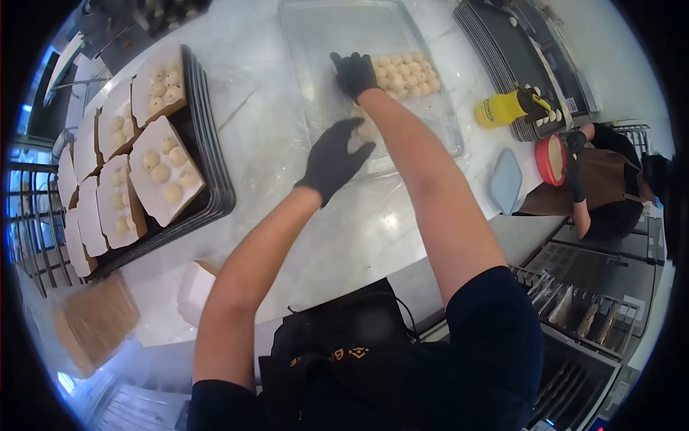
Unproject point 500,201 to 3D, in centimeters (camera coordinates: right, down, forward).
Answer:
(49.1, -2.8, 56.8)

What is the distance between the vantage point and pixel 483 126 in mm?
559

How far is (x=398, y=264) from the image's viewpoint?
0.55 meters

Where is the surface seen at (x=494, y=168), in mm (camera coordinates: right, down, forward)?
(472, -134, 572)

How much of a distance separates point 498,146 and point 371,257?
21.81 inches

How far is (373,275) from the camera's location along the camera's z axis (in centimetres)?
53.8

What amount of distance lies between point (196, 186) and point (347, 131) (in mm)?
265

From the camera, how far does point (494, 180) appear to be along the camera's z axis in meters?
0.57

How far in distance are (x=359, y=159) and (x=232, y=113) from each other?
352 mm

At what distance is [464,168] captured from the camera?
51.0 centimetres

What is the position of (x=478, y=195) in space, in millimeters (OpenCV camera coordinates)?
(405, -47, 579)

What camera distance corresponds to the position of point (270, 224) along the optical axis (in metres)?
0.30

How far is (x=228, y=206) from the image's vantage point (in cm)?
39.9

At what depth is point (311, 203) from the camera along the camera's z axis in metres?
0.31

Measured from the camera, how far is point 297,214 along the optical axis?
0.989ft
